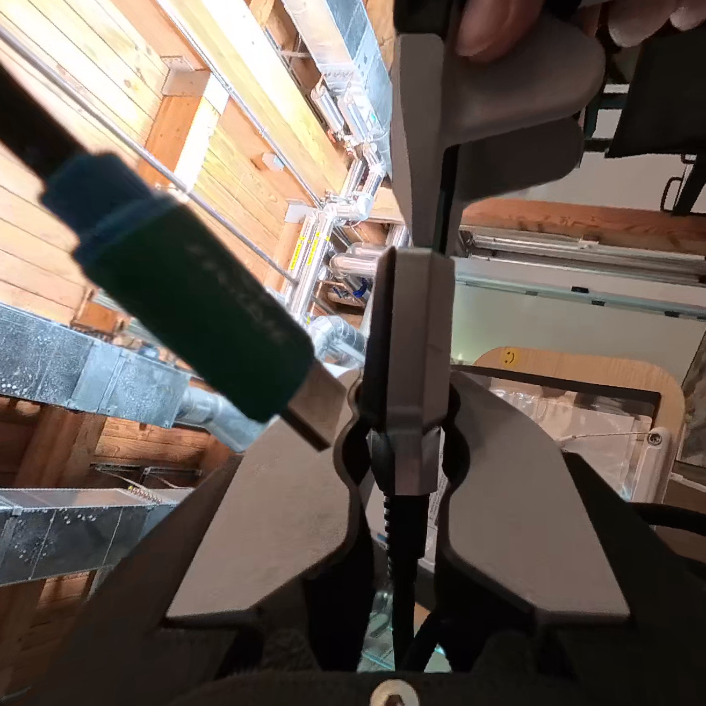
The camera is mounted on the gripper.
Comparing the surface at (128, 534) with the surface at (310, 229), the object at greater depth is the surface at (310, 229).
Seen from the camera, the surface at (668, 477) lies at a depth of 0.34 m.
In camera coordinates, the surface at (244, 34) has a depth of 2.52 m.
